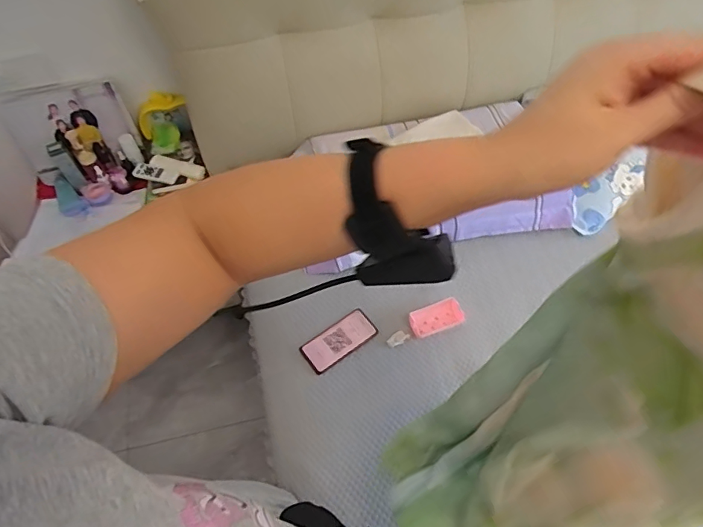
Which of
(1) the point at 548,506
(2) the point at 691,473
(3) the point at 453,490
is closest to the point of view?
(2) the point at 691,473

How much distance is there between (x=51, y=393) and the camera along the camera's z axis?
23.9cm

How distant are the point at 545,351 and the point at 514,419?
0.12 metres

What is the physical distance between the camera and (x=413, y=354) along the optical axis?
994mm

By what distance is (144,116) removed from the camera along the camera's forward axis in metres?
1.21

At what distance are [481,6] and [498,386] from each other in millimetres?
894

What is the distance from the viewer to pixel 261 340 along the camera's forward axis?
1.13 metres

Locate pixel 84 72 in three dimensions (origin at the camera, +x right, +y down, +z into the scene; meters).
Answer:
(-0.592, -0.423, 1.066)

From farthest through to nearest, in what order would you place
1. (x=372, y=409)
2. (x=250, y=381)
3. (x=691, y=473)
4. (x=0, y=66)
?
(x=250, y=381), (x=0, y=66), (x=372, y=409), (x=691, y=473)

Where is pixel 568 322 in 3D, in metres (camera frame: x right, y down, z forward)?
(0.248, 0.067, 0.551)

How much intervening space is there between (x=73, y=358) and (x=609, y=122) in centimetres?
30.5

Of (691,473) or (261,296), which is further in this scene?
(261,296)

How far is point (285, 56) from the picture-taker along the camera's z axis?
3.570ft

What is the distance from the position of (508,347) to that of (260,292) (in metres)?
0.62

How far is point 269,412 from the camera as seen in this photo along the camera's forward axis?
103.4 centimetres

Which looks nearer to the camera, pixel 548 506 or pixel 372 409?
pixel 548 506

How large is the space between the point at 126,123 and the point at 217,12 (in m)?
0.41

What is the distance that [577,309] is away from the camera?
53.4cm

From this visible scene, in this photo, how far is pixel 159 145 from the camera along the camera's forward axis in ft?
4.06

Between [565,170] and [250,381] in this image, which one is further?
[250,381]

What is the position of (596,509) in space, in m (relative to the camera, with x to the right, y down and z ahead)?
(0.288, 0.289, 0.565)

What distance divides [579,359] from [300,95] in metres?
0.91

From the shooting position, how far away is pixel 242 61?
3.464ft
